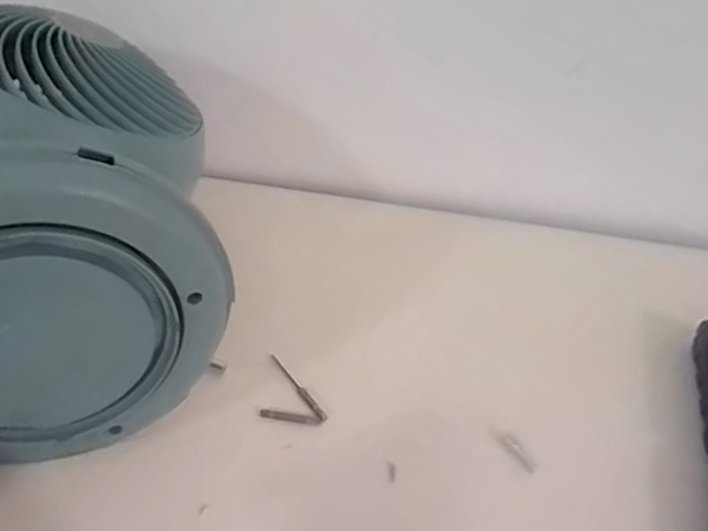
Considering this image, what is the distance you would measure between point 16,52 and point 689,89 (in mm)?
866

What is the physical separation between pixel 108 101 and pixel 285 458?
0.298 meters

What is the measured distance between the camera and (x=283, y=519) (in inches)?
18.10

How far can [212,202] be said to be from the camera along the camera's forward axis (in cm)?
64.7

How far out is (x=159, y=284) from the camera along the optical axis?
0.370 metres

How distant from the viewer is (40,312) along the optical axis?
34.6 cm

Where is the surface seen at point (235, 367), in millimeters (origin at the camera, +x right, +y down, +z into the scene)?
(-103, 86, 527)

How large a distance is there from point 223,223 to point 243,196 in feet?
0.182

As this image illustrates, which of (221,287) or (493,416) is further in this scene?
(493,416)

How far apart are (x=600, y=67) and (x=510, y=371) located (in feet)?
1.704

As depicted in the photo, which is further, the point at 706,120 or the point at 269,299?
the point at 706,120

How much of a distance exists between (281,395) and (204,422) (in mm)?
70

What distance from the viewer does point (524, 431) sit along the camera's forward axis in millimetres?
546

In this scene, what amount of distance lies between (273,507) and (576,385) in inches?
11.65

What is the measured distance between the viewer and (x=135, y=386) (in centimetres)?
40.9

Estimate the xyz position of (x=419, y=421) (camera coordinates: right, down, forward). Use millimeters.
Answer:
(50, 126, 532)

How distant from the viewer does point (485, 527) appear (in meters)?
0.492

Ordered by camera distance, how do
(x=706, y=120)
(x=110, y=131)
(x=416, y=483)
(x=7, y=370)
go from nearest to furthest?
(x=7, y=370)
(x=110, y=131)
(x=416, y=483)
(x=706, y=120)

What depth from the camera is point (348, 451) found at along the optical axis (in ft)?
1.654

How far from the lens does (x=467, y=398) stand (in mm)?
560

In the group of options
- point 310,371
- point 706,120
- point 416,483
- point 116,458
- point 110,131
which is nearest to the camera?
point 110,131

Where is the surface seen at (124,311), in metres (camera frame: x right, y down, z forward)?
(-0.141, 0.028, 0.369)

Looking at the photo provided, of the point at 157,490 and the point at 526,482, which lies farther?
the point at 526,482
